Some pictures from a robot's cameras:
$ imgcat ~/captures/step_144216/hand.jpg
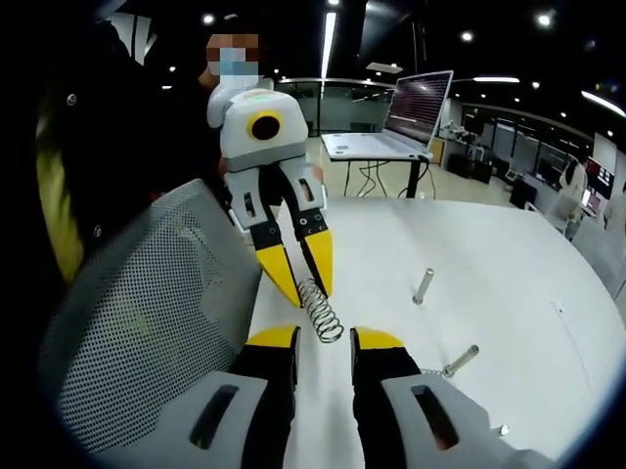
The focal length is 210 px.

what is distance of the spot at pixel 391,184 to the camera around 3.005 metres
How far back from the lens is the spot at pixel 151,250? around 0.153 metres
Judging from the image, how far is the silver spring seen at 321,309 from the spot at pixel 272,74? around 6.431 metres
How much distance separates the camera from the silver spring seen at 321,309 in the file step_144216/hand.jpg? around 0.134 metres
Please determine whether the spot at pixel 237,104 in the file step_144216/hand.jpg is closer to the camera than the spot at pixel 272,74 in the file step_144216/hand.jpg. yep
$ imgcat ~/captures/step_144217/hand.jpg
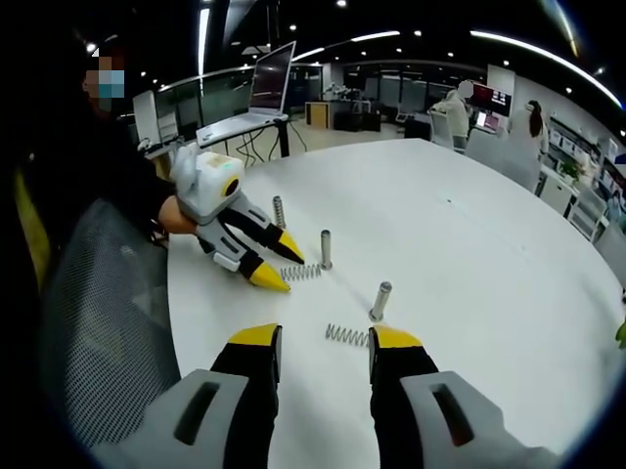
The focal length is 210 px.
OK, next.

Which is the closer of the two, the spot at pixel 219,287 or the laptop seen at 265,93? the spot at pixel 219,287
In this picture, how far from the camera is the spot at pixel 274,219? around 0.378 metres
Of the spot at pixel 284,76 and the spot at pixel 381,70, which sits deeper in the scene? the spot at pixel 381,70
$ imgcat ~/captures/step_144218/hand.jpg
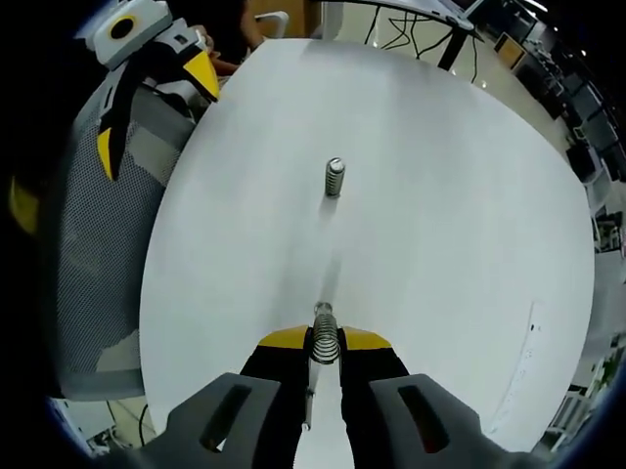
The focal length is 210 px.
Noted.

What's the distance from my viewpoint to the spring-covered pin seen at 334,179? around 0.169 metres
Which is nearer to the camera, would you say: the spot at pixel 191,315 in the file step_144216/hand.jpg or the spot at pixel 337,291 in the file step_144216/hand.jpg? the spot at pixel 191,315 in the file step_144216/hand.jpg
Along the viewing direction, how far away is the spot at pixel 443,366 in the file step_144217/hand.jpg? around 0.163 metres
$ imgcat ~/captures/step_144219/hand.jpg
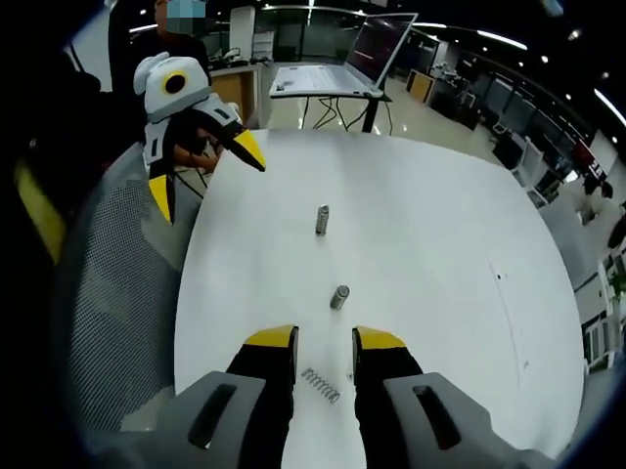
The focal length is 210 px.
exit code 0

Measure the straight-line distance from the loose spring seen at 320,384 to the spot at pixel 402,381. around 0.198 metres
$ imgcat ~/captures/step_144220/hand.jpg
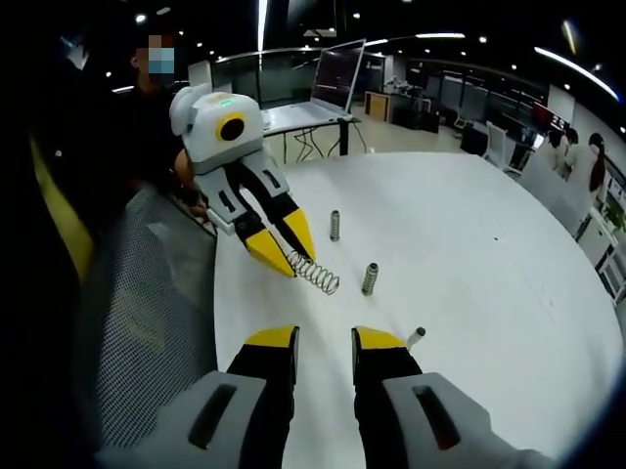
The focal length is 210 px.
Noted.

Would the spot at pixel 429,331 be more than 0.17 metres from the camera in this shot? yep
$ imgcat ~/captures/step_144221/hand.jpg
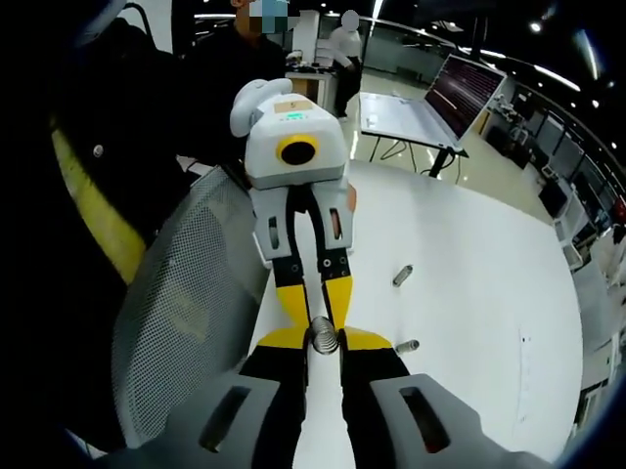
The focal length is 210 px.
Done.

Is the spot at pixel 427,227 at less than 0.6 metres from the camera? yep
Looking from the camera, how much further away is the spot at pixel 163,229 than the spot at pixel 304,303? around 0.043 metres
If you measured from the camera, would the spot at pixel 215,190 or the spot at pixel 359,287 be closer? the spot at pixel 215,190
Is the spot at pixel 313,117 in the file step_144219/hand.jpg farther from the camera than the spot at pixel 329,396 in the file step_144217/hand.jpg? yep
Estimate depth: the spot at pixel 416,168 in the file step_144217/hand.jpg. around 0.585 metres
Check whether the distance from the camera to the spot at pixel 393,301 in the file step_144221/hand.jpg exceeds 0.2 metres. yep
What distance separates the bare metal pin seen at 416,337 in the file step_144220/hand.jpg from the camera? around 0.187 metres
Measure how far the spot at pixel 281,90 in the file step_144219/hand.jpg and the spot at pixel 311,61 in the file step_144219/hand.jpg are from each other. around 5.220 metres
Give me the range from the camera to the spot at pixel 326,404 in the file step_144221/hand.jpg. around 0.223 metres
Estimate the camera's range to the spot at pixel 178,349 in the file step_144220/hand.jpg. around 0.188 metres
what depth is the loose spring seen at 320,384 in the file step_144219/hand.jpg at around 0.203 metres
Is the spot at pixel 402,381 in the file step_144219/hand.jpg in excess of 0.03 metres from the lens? yep
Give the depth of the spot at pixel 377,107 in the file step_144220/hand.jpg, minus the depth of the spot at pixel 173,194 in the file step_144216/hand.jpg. 4.027 metres
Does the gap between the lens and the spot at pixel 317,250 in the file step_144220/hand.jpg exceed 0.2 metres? yep
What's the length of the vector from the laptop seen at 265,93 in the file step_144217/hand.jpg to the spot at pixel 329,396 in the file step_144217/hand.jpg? around 0.781 metres
